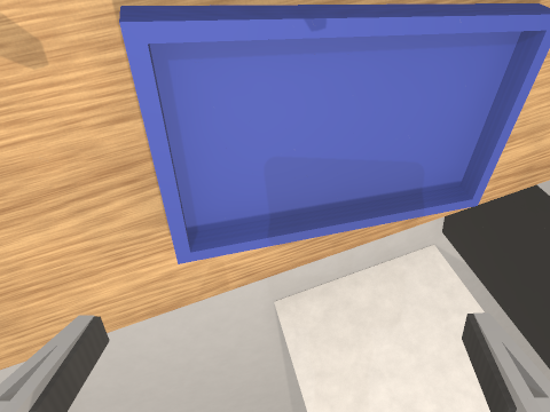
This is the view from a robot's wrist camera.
Q1. Along the gripper's pointing direction, how far is the fingertip plane from the tray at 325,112? Tell me briefly.
A1. Around 114 mm forward.

Q2. To reach pixel 165,111, how far do I go left or right, up or down, forward or back? Tell me briefly.
A2. Pixel 165,111 is 55 mm left, 30 mm up and 88 mm forward.

Q3. Which way should the end effector shift to line up with the tray, left or right? Tell me briefly.
A3. I'm going with right.

Q4. Using the camera on the wrist, should the hand be nudged up or down to point right at the tray? Tell me briefly.
A4. Move up in the image.

Q5. Compute the distance from the fingertips to pixel 59,279. Tell me briefly.
A5. Approximately 164 mm.

Q6. Which side of the fingers is pixel 374,150 on, and how far over? Tell me briefly.
A6. 38 mm right, roughly.

Q7. After going 230 mm forward, am I still short of pixel 374,150?
A7. No.

